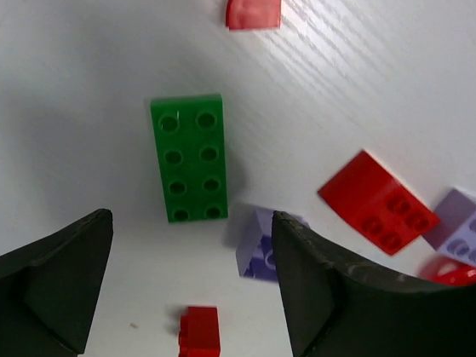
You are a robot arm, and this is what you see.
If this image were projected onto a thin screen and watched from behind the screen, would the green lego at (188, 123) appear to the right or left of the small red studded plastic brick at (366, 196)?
right
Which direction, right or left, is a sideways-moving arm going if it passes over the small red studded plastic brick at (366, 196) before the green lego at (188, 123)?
left
